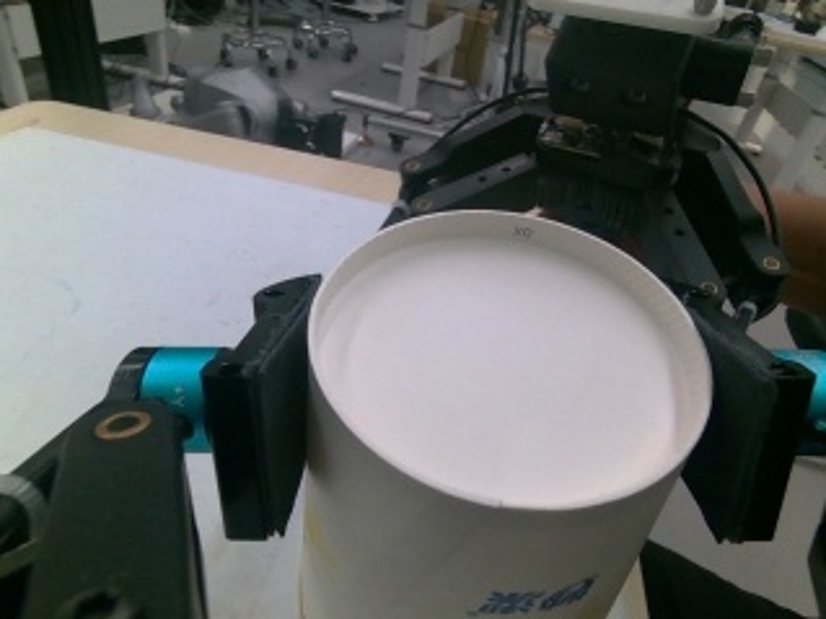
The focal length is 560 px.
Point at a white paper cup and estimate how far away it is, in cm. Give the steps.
Pixel: (511, 376)
Opposite edges: (309, 416), (705, 416)
Span in the image = 705 - 309 = 396 px
Physical span ≈ 5.6 cm
Distance = focal length × physical span / span in the image = 560 × 5.6 / 396 = 7.9 cm
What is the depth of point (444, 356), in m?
0.086
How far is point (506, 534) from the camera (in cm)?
6.9
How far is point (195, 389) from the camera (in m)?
0.080
